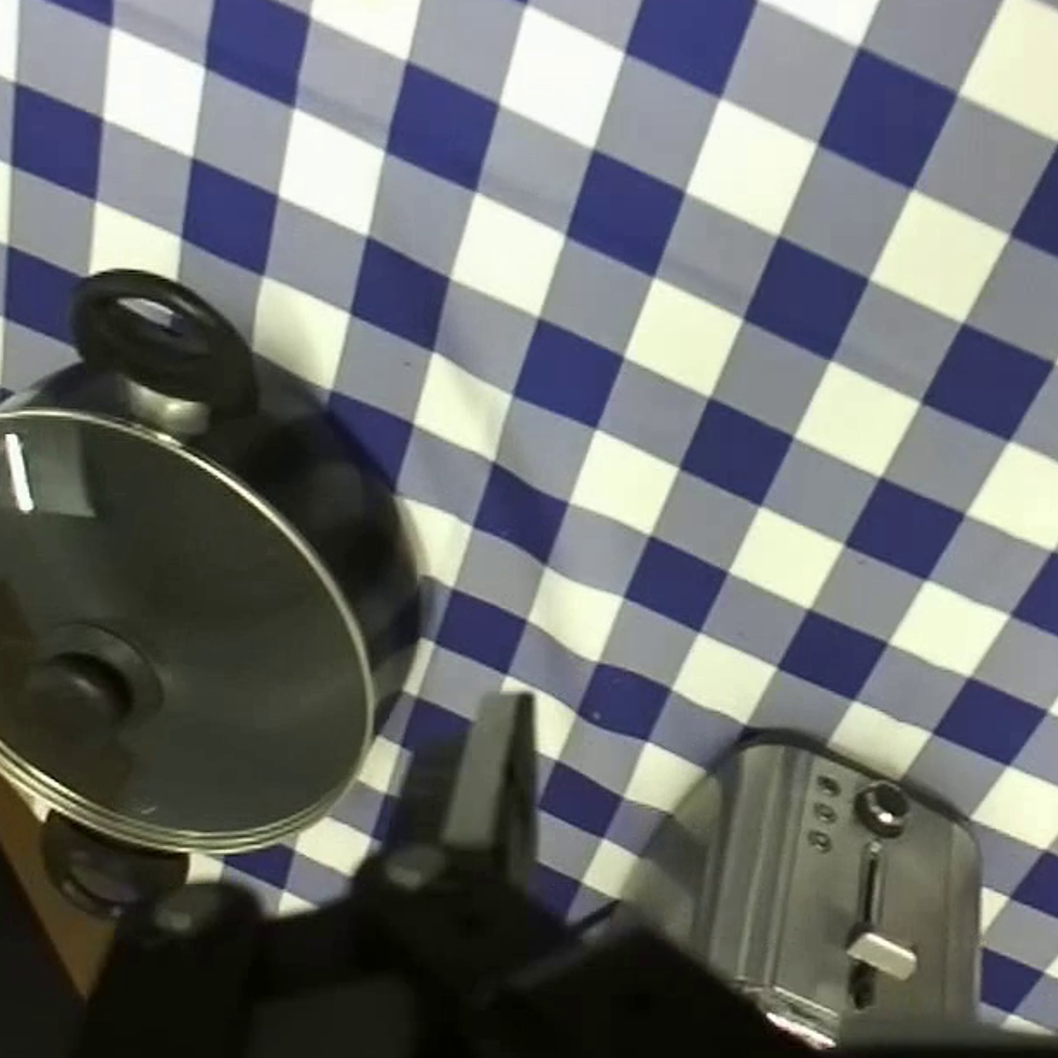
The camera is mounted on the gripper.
Which side, right or left, should the arm veer to deliberately nudge the black knob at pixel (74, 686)?
Left.
If you rotated this photo by 180 degrees, would the pot handle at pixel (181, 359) be the lower of the two, compared with the lid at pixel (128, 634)?
Yes.
To put the black knob dead centre, is aiming the camera a bit more to the right the correct fix?
No.
Which half of the frame is the better place to drop a tool that must not touch the pot handle, left or right?
Right.
